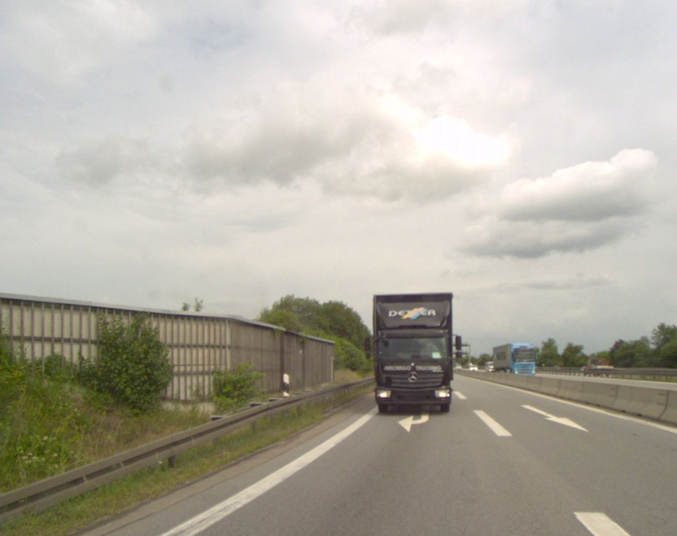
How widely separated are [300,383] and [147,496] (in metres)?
17.3

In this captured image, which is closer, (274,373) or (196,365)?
(196,365)

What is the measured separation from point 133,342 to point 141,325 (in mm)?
506

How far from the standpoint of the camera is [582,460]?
26.0ft

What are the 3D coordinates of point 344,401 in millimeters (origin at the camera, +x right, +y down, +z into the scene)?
(261, 5660, 21304)

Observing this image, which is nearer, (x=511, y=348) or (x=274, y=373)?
(x=274, y=373)

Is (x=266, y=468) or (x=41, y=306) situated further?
(x=41, y=306)

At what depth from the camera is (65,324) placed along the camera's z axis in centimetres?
1193

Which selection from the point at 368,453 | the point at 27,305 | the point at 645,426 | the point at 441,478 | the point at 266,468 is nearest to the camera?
the point at 441,478

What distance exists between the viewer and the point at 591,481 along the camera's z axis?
6.58 metres

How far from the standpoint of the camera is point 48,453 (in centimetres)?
860

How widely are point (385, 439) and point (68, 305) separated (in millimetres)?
7679

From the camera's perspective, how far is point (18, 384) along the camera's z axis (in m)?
10.4

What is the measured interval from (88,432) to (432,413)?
1032cm

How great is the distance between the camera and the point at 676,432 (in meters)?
11.0

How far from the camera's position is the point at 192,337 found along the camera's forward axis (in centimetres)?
1437

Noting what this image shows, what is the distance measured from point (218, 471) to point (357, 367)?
53499 millimetres

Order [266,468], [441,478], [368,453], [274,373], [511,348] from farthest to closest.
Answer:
[511,348]
[274,373]
[368,453]
[266,468]
[441,478]

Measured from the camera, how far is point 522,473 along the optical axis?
23.2ft

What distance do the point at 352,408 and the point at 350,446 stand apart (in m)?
9.19

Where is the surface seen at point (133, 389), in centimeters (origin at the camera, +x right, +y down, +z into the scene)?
(-473, 282, 1183)

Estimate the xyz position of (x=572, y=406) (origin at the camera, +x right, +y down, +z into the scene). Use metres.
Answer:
(8.54, 4.97, 17.70)

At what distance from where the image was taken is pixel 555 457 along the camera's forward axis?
825 cm
